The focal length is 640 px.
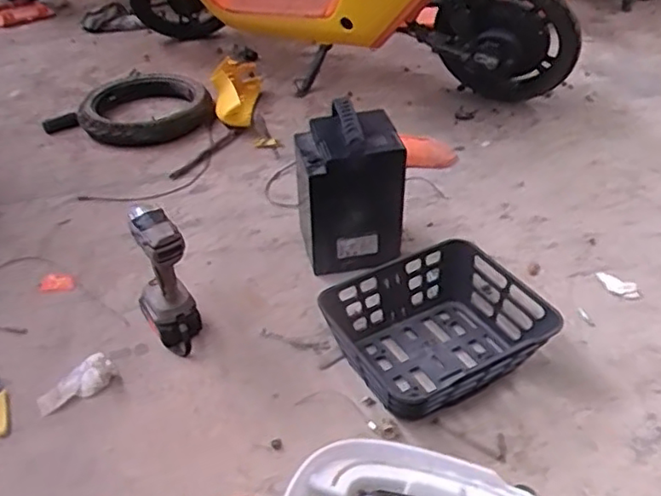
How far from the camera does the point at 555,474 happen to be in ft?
3.150

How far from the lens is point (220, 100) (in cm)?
169.0

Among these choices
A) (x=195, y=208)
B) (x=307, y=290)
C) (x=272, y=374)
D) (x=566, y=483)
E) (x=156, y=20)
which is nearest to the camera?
(x=566, y=483)

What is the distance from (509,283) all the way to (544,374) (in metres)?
0.165

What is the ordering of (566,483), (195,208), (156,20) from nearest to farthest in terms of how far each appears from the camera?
(566,483) < (195,208) < (156,20)

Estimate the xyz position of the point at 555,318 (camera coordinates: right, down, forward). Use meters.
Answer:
(0.359, 0.112, 1.042)

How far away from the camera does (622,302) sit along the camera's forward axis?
4.137 feet

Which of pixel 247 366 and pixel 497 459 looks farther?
pixel 247 366

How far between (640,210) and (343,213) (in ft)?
2.471

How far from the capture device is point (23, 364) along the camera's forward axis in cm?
106.3

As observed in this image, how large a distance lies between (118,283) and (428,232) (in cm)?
66.7

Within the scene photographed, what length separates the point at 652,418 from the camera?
1040mm

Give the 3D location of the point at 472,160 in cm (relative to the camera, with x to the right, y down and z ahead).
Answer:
(36.9, -22.8, 168.6)

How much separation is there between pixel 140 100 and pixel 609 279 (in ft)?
4.127

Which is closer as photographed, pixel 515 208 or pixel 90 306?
pixel 90 306

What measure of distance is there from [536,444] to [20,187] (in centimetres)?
122.0

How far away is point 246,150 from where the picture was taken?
1619 millimetres

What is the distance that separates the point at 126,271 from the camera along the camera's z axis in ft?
4.044

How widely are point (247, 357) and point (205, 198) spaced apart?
19.71 inches

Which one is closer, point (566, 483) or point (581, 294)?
point (566, 483)

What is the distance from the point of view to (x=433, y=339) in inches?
45.59

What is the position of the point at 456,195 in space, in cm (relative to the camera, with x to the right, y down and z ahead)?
(29.8, -12.5, 153.7)

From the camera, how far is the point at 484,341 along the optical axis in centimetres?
116.1
